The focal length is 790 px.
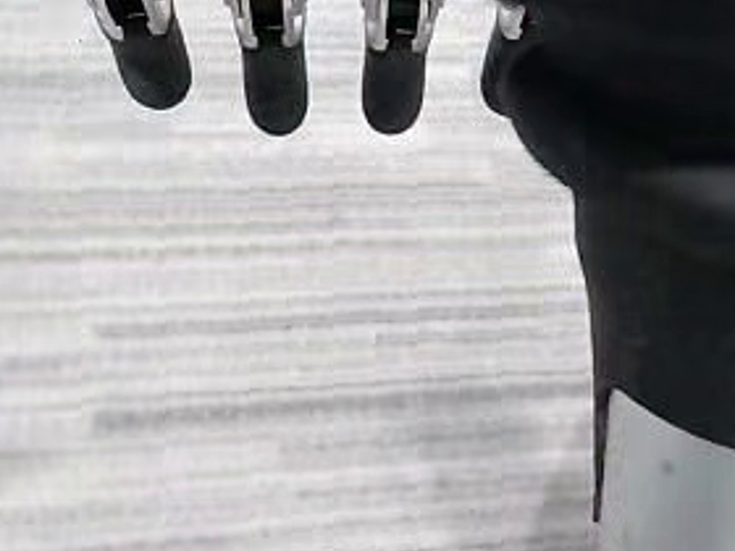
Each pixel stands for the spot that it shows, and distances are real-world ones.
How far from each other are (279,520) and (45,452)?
177 mm

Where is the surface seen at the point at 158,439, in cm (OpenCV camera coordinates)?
(-15.5, 12.2, 58.2)

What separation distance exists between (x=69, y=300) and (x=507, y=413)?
0.356 metres

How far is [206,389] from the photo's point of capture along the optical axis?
601mm

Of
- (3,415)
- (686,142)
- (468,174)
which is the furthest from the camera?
(468,174)

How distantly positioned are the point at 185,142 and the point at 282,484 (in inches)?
12.03

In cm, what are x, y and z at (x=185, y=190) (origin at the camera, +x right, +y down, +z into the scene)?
(-15.4, -7.1, 67.0)

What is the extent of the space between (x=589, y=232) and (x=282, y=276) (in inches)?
22.85

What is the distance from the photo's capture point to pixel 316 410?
1.986ft

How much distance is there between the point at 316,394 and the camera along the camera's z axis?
0.610m

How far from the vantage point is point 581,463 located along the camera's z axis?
614mm

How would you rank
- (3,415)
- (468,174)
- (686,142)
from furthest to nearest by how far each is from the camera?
1. (468,174)
2. (3,415)
3. (686,142)

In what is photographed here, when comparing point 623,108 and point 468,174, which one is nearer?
point 623,108

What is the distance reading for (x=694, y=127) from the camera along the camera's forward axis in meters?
0.062

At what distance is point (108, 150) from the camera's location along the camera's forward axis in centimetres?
67.6

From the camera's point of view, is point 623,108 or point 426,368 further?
point 426,368

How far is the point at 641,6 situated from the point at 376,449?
1.840 feet

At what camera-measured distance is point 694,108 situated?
0.201 ft

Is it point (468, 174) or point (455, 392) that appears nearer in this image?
point (455, 392)

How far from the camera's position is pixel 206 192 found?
2.204 ft

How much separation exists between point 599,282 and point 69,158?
65.9 centimetres

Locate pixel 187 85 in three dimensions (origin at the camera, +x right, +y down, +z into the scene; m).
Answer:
(-0.041, -0.043, 0.183)

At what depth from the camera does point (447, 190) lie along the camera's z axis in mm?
703
